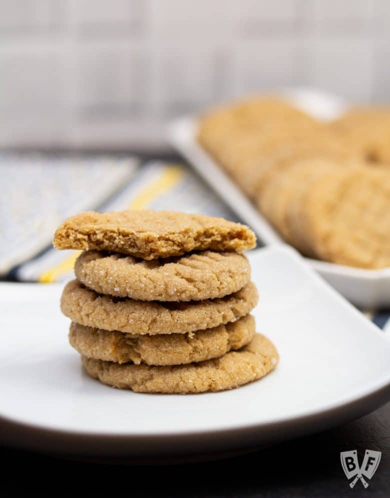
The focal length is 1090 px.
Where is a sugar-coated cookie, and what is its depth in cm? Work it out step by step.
Location: (191, 372)
Opposite edges: (90, 375), (276, 363)
Size in the image = √((276 - 90)² + (375 - 363)²) = 186 px
Actual size ≈ 6.4 cm
Depth = focal length × actual size / size in the image = 1090 × 6.4 / 186 = 37.5 cm
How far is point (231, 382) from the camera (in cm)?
37.1
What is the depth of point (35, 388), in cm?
36.6
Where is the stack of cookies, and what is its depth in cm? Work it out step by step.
Location: (163, 302)
Opposite edges: (56, 231), (271, 369)
Size in the image = √((271 - 56)² + (369 - 231)²) = 255 px
Actual size ≈ 8.8 cm
Depth = focal length × actual size / size in the image = 1090 × 8.8 / 255 = 37.6 cm
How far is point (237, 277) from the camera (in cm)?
37.7
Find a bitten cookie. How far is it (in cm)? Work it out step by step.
Location: (152, 234)
Opposite edges: (56, 231), (254, 235)
Size in the image = √((254 - 56)² + (235 - 231)²) = 198 px
Actual size ≈ 6.8 cm
Depth = focal length × actual size / size in the image = 1090 × 6.8 / 198 = 37.4 cm
